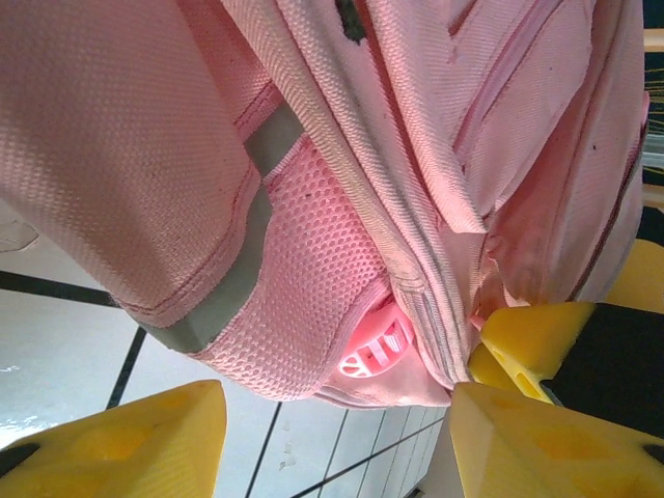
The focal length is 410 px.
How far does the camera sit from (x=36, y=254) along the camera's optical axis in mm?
93

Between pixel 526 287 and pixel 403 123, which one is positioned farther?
pixel 526 287

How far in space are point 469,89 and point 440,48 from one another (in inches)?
0.74

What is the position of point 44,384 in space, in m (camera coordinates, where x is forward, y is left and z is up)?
(0.102, 0.072, -0.033)

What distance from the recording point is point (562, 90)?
0.482 ft

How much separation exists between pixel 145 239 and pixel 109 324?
60 millimetres

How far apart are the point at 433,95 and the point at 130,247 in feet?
0.226

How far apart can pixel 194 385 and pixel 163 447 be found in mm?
23

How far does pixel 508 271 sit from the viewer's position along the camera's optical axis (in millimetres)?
153

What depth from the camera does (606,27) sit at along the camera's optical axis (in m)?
0.163

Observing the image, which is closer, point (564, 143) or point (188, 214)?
point (188, 214)

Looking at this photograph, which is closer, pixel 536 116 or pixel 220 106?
pixel 220 106

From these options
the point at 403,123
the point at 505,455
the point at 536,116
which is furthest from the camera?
the point at 536,116

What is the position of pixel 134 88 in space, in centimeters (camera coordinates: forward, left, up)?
(6.1, 2.9, 2.4)

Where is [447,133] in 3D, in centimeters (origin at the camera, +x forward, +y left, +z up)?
(10.0, -2.9, 2.9)

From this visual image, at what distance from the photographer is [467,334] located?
0.167 metres

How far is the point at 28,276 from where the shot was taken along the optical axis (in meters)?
0.093

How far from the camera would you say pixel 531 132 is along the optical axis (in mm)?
134

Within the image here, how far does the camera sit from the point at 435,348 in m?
0.163

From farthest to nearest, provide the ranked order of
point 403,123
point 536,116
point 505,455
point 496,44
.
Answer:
point 536,116 → point 496,44 → point 403,123 → point 505,455

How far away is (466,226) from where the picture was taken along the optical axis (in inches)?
4.57

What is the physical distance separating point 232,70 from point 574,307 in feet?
0.437

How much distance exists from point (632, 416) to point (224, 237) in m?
0.127
